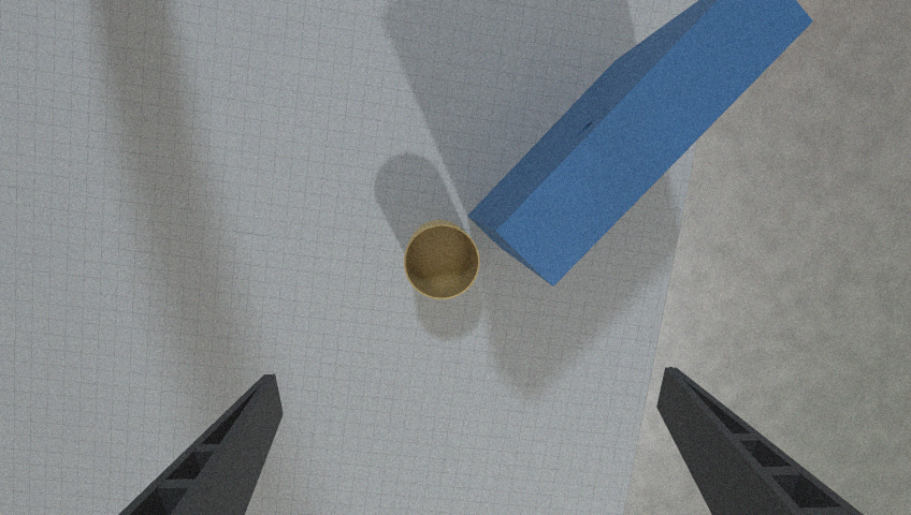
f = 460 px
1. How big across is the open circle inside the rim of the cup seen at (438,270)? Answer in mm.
47 millimetres
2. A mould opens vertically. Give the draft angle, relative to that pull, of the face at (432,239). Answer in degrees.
90°
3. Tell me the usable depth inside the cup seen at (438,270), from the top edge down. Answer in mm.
53 millimetres
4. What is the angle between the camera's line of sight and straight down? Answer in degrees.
9°
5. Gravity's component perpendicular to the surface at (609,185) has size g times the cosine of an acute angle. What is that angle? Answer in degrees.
0°
